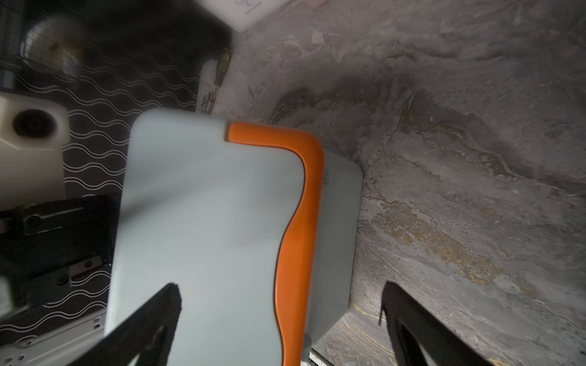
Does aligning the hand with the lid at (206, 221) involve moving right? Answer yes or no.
No
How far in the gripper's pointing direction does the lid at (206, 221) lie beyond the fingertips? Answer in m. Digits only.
0.061
